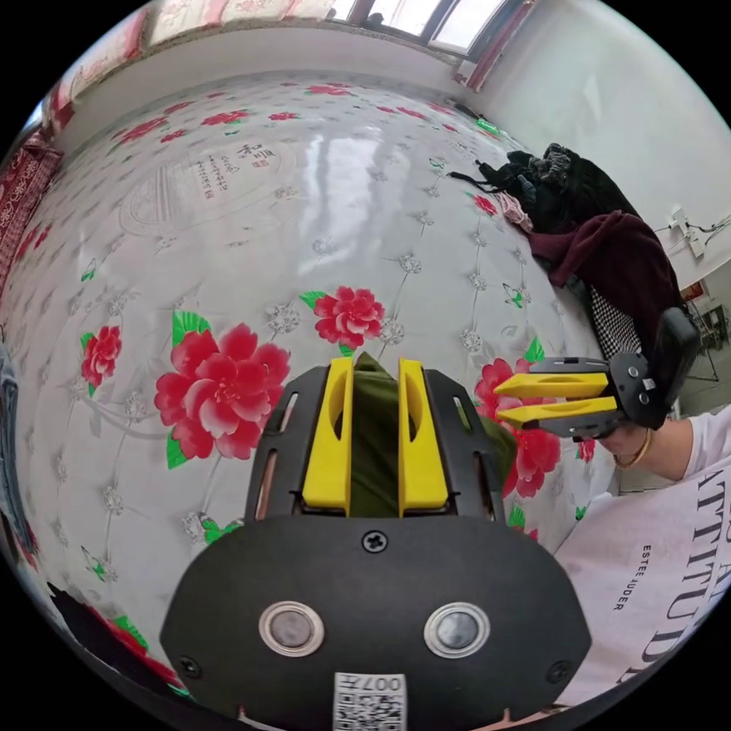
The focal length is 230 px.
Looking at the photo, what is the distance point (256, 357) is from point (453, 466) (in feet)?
0.74

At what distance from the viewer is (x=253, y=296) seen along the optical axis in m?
0.25

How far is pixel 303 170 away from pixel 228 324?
34.0 cm

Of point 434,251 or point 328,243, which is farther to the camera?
point 434,251

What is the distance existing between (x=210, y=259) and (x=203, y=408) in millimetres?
193

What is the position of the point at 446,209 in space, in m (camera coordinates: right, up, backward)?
(0.164, 0.324, -0.400)

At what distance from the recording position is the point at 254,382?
0.23 metres

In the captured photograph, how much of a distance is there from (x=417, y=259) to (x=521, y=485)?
36.9cm

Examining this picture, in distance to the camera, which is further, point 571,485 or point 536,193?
point 536,193

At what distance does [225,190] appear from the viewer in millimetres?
293

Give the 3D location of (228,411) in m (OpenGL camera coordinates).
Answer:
(-0.140, -0.046, -0.213)

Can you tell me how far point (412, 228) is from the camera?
35.1cm

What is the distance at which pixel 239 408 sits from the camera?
8.54 inches

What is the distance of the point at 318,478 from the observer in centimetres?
6.7

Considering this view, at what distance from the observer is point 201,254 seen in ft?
0.83

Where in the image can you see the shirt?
(376, 445)

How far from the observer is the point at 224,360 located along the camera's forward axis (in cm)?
22.6

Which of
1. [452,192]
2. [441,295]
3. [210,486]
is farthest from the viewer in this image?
[452,192]
